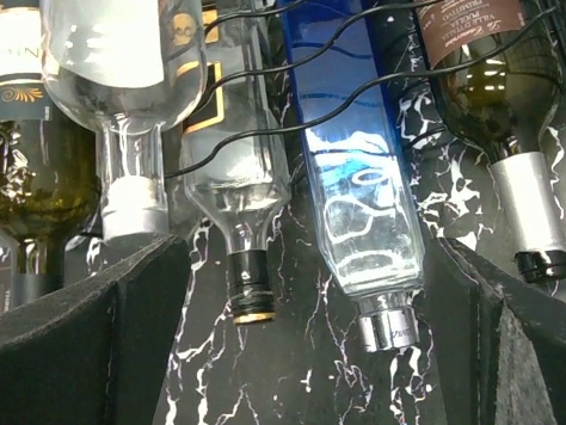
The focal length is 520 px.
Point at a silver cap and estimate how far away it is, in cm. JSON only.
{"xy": [387, 326], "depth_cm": 29.6}
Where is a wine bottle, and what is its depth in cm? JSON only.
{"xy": [239, 185], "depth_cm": 35.7}
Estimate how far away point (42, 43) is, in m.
0.290
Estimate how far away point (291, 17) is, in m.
0.352
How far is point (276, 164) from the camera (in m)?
0.367
